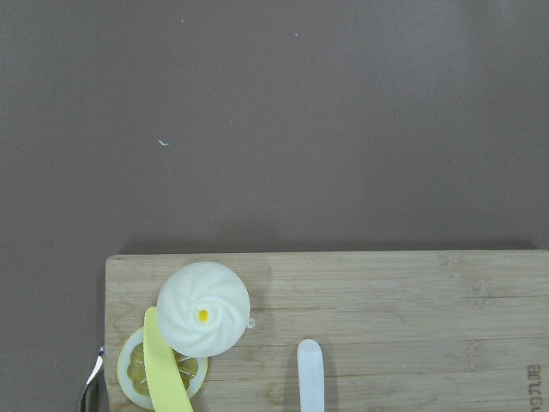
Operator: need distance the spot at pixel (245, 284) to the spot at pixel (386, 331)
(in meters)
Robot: Approximately 0.107 m.
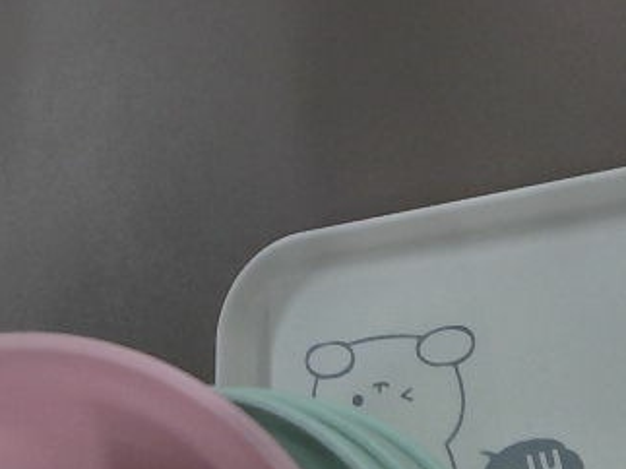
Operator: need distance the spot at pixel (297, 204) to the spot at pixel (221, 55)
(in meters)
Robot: Approximately 0.079 m.
